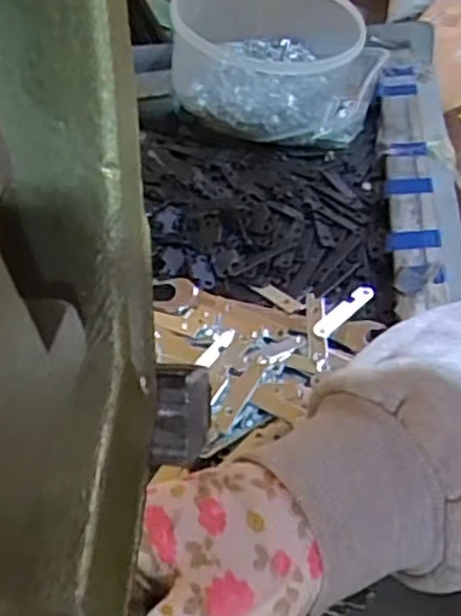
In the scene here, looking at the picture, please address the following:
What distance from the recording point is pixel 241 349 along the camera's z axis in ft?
1.359

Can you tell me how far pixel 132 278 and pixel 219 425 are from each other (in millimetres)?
248

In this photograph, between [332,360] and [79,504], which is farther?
[332,360]

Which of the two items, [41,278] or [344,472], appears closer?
[41,278]

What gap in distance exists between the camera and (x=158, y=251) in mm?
485

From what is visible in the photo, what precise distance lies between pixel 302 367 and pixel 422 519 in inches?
5.85

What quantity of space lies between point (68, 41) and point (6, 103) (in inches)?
0.71

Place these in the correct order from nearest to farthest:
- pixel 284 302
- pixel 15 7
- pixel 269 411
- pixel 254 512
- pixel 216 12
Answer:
pixel 15 7
pixel 254 512
pixel 269 411
pixel 284 302
pixel 216 12

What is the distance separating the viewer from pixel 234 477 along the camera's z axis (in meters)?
0.264

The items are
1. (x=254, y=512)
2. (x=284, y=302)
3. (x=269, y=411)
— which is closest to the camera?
(x=254, y=512)

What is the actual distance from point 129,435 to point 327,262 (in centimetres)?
32.6

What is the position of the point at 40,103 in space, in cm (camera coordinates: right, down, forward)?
(-3.8, -4.0, 14.0)

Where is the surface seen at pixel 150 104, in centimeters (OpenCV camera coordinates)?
(-7.0, -17.8, 62.3)

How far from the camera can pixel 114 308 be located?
0.469 feet

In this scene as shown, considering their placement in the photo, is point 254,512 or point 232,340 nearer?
point 254,512

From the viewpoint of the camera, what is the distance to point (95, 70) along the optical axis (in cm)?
13.6

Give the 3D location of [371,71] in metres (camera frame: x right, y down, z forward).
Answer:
(0.115, -0.193, 0.588)

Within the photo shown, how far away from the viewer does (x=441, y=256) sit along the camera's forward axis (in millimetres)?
438

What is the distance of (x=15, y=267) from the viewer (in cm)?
14.6

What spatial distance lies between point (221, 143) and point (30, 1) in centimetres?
44.7

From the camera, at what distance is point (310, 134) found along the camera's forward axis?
558mm

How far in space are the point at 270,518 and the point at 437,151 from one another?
1.247 feet

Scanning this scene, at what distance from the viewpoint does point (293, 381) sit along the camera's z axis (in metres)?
0.403
